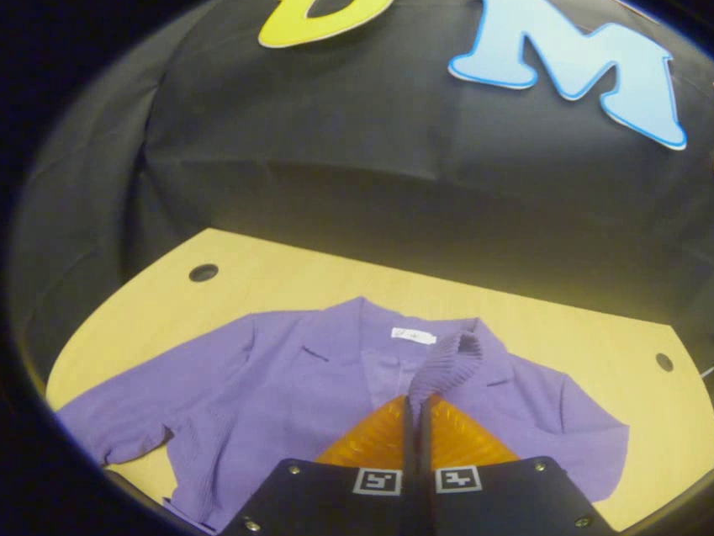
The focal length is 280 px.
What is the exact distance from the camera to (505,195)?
0.308 meters

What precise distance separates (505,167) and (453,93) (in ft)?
0.435

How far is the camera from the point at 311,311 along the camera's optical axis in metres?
0.327

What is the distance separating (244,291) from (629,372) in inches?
22.96

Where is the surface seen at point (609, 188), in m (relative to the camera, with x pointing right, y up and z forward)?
(0.329, 0.134, 0.230)

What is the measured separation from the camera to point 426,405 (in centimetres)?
11.7

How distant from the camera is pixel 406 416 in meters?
0.110

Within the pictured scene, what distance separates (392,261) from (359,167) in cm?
17.5

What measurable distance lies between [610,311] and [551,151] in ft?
1.161

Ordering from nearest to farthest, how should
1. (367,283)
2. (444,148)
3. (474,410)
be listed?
1. (474,410)
2. (444,148)
3. (367,283)

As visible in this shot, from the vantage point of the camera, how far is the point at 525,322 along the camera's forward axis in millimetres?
323

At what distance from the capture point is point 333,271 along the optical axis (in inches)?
16.76

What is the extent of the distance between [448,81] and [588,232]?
0.313m

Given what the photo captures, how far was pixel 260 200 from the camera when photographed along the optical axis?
0.463 m

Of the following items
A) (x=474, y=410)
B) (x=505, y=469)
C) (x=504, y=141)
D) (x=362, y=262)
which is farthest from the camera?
(x=362, y=262)

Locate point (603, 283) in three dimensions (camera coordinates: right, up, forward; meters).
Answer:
(0.400, -0.025, 0.307)

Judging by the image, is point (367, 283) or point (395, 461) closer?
point (395, 461)

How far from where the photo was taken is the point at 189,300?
0.342m

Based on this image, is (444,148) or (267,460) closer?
(267,460)

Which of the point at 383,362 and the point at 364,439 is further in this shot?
the point at 383,362

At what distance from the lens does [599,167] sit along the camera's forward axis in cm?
22.3

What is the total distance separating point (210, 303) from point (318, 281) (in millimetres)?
166

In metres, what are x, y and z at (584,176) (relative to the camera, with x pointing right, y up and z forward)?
(0.285, 0.146, 0.241)
